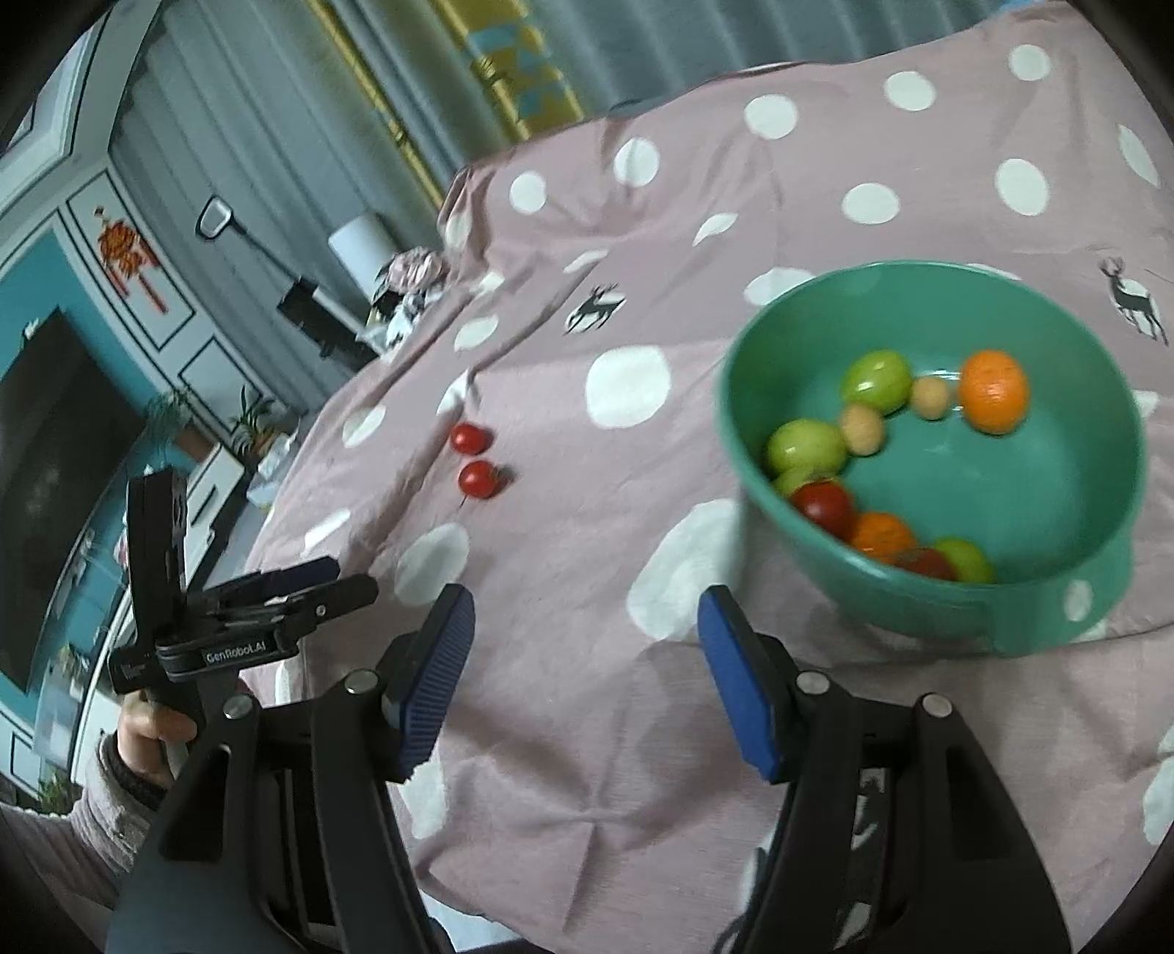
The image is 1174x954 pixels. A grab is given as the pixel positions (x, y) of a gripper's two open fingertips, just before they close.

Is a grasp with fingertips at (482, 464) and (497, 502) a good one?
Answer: Yes

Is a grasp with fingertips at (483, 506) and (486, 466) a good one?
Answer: Yes

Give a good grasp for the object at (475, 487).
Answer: [[473, 517], [497, 455]]

